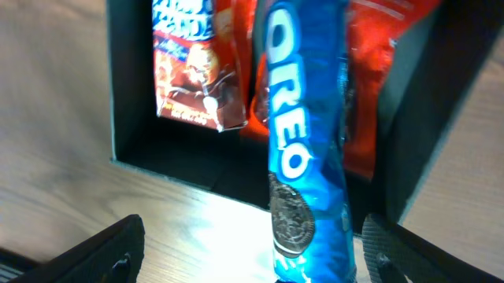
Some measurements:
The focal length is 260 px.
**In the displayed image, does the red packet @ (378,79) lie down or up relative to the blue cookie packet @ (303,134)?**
Up.

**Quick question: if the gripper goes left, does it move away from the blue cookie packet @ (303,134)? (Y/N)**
Y.

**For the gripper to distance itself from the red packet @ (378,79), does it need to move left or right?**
Left.

